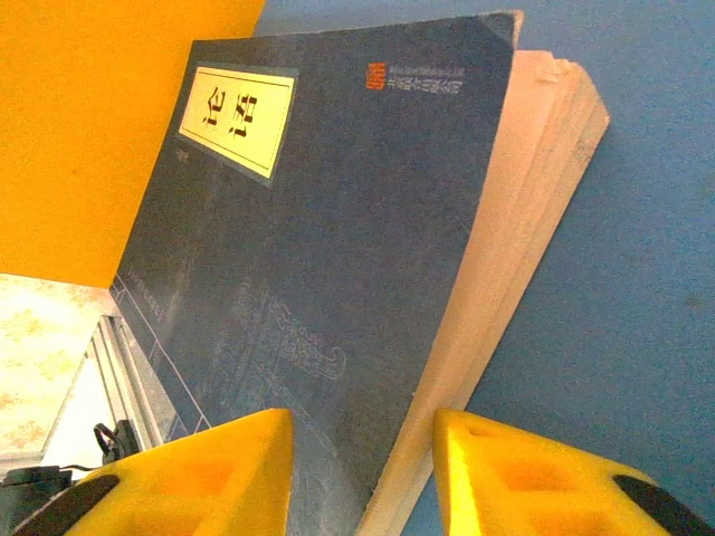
In this picture, how far from the camera is the spot at pixel 496,232? Tell me briefly. From the viewpoint of this photo, the spot at pixel 496,232 is 0.077 m away.
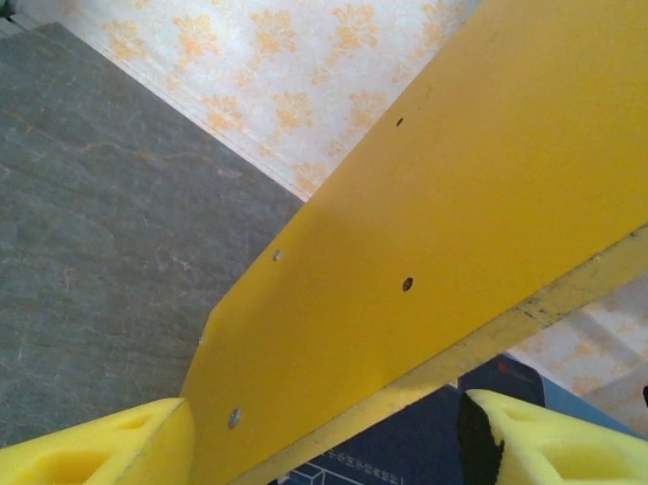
In this picture, how far from the camera is the spot at pixel 296,445? Tell me briefly. From the viewpoint of this photo, the spot at pixel 296,445 is 0.173 m away.
